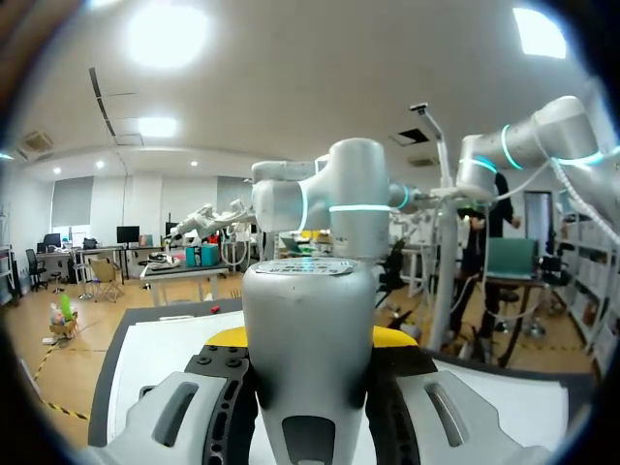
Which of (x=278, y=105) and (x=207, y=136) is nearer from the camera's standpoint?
(x=278, y=105)

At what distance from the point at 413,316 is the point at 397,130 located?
2.725 metres

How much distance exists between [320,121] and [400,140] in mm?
1489

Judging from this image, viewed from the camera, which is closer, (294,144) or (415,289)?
(415,289)

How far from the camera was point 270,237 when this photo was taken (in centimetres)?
237.6

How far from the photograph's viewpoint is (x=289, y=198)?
0.367m

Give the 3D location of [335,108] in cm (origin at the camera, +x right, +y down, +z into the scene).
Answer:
(27.4, -175.1, 233.4)

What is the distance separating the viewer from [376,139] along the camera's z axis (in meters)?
3.195

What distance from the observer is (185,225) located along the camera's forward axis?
55.47 inches

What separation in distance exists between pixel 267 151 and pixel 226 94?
197.7 centimetres

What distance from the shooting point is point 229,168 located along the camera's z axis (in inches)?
170.28

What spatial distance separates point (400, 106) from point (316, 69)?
3.949 ft

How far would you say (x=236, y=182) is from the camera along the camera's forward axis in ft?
16.203

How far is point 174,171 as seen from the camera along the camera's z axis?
12.664ft

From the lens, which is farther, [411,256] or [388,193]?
[411,256]

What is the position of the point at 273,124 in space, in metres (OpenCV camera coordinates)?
(-0.636, -1.774, 2.753)

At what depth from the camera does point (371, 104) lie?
214.6 cm

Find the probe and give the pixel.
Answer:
(308, 388)
